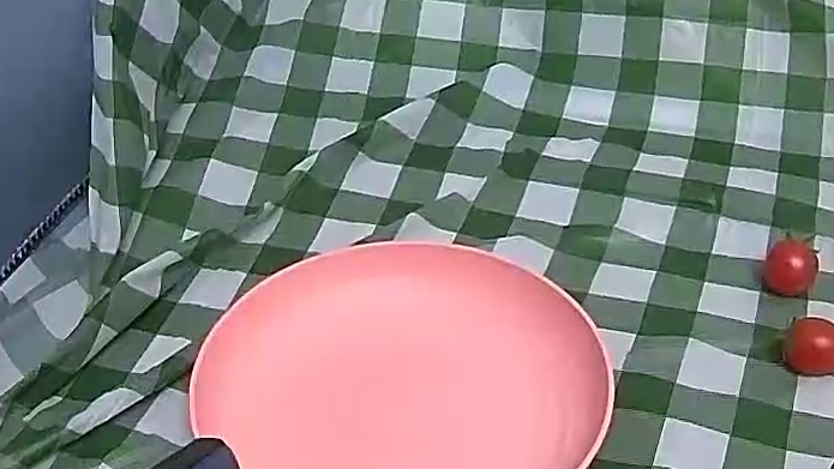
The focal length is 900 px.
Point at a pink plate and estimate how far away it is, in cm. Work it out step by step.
Pixel: (400, 398)
Endpoints: (190, 398), (612, 398)
Span in pixels = 612 − 190 = 422 px
Real span ≈ 20.0 cm
Distance from the camera = focal length × real span / span in pixels = 900 × 20.0 / 422 = 42.7 cm
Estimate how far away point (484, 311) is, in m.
0.477
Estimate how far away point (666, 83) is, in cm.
64.5
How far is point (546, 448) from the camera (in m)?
0.407
